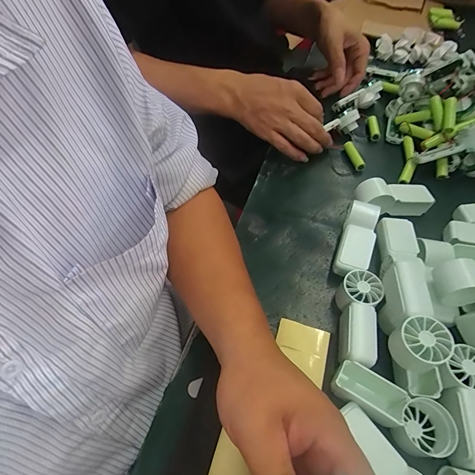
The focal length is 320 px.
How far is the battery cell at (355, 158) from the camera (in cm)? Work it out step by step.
Edge pixels: (346, 142), (362, 170)
True size ≈ 4.9 cm
Size in the image = √((362 − 346)² + (170 − 142)²) = 32 px
Depth = focal length × true size ÷ size in the image = 320 × 4.9 ÷ 32 = 49.0 cm
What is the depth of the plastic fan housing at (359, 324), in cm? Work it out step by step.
Edge pixels: (362, 269), (353, 361)
True size ≈ 8.9 cm
Size in the image = √((362 − 353)² + (361 − 269)²) = 92 px
Depth = focal length × true size ÷ size in the image = 320 × 8.9 ÷ 92 = 31.0 cm
